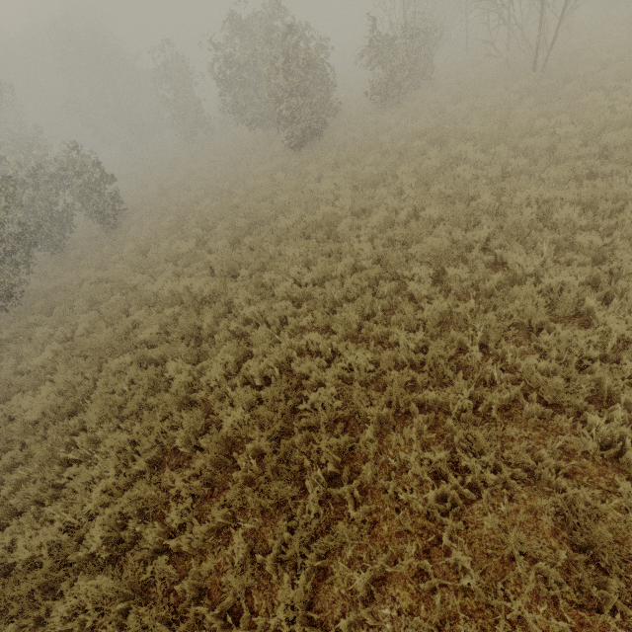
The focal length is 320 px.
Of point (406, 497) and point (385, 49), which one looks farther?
point (385, 49)

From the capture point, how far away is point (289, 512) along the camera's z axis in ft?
14.3

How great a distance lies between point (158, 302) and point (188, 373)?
3.71 m

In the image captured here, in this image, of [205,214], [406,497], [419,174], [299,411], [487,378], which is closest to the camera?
[406,497]

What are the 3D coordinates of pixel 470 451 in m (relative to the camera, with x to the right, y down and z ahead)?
(2.05, 1.80, 4.20)

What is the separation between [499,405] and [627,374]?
5.62 ft

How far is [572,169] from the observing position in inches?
305

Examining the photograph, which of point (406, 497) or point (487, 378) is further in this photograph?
point (487, 378)

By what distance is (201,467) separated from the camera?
16.2 feet

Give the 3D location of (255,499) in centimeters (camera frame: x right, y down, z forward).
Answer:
(-83, 250, 432)

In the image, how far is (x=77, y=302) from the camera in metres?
11.4

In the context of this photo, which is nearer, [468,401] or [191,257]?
[468,401]

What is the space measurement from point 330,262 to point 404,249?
6.27ft

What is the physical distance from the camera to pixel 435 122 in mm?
12438

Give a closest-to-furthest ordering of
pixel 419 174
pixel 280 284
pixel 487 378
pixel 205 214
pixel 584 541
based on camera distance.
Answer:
pixel 584 541
pixel 487 378
pixel 280 284
pixel 419 174
pixel 205 214

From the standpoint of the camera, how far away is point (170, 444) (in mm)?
5754

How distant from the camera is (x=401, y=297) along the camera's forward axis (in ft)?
22.1

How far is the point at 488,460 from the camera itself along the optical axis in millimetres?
3809

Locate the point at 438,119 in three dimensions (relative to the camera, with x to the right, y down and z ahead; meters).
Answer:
(4.88, -7.79, 12.55)

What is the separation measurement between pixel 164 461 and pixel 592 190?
975cm

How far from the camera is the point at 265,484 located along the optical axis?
4.76 m

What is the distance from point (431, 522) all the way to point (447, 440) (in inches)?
41.6
